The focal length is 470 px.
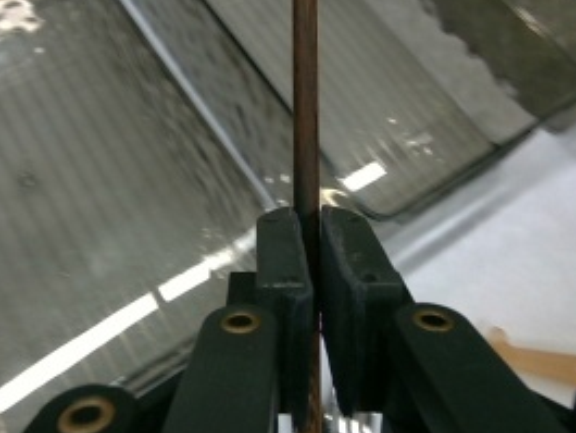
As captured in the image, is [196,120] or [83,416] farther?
[196,120]

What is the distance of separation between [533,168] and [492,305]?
4.08 inches

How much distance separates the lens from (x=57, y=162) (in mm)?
253

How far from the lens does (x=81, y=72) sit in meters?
0.279

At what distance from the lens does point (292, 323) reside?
73 millimetres

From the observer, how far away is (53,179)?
249 millimetres

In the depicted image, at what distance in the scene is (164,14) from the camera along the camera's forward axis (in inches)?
12.17

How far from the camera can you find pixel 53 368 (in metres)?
0.212

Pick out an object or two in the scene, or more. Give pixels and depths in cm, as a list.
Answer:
- long wooden stick [305, 92]: 9.0 cm

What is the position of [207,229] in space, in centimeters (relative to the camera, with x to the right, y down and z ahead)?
(-4.4, 0.7, 25.3)

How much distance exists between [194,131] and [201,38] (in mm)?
74

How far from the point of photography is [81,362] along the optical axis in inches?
8.47

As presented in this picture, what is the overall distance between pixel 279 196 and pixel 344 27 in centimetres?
14.6

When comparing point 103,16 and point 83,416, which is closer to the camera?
point 83,416

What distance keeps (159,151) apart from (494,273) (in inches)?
8.08

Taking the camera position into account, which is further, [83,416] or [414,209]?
[414,209]

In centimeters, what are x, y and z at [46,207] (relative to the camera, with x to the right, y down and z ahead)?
(-12.7, -0.5, 24.2)

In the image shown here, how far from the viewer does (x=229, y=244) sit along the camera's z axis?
0.828 feet
